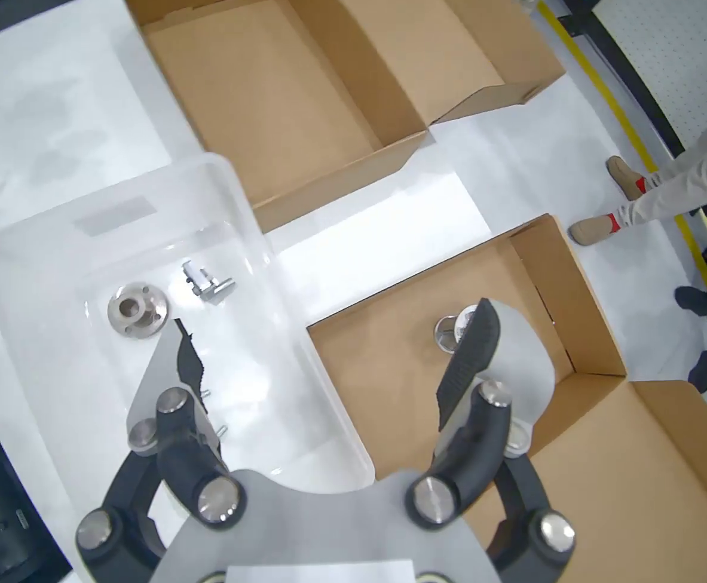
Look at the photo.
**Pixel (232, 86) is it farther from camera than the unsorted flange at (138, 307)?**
Yep

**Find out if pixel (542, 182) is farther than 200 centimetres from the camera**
Nope

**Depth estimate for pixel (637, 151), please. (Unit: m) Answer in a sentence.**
Pixel (637, 151) lies at roughly 1.359 metres from the camera.

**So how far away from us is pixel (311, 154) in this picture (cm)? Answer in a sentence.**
Looking through the camera, pixel (311, 154) is about 33.9 centimetres away.

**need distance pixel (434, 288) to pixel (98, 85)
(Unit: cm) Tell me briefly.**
Straight-line distance, pixel (434, 288) to pixel (98, 85): 46.7 centimetres.

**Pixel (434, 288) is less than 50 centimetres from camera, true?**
Yep

